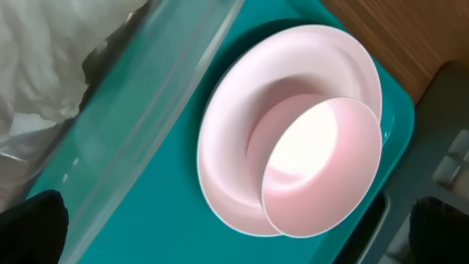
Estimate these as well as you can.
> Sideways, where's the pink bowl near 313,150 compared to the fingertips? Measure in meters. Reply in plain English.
The off-center distance of the pink bowl near 313,150 from the gripper centerline is 0.070 meters right.
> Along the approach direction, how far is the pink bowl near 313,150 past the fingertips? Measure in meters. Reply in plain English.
The axial distance from the jaws to the pink bowl near 313,150 is 0.206 meters.
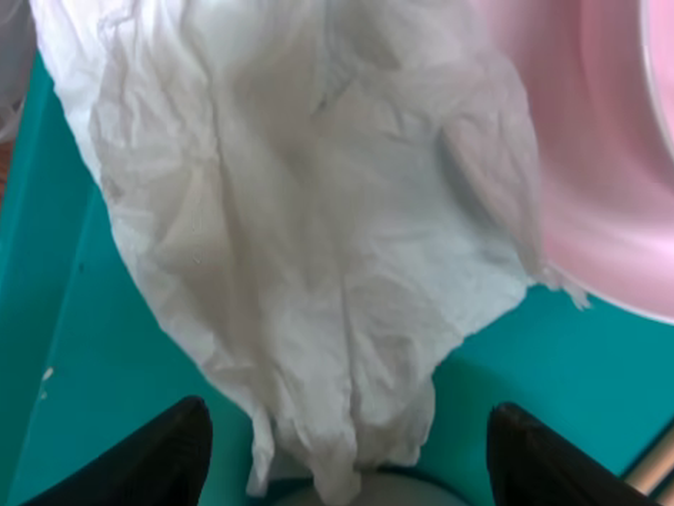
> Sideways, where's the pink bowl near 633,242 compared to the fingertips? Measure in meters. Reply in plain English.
The off-center distance of the pink bowl near 633,242 from the gripper centerline is 0.079 meters right.
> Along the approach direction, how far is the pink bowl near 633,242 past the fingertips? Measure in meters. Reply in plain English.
The axial distance from the jaws to the pink bowl near 633,242 is 0.047 meters.
